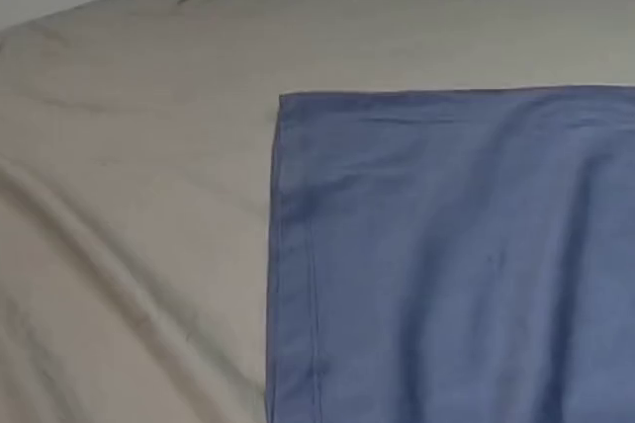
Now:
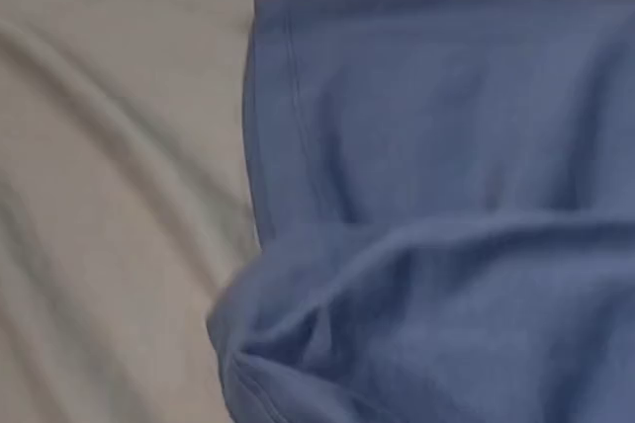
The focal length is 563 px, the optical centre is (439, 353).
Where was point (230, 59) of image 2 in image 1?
[242, 241]
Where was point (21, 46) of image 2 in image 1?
[48, 206]
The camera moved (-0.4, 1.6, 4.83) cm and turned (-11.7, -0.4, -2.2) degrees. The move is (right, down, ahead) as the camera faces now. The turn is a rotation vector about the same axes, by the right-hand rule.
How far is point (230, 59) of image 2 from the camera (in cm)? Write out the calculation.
In image 1: (242, 241)
Lens distortion: too large to triangulate
Estimated depth: about 25.4 cm
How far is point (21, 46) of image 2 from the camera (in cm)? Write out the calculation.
In image 1: (48, 206)
Lens distortion: too large to triangulate
Estimated depth: about 28.0 cm
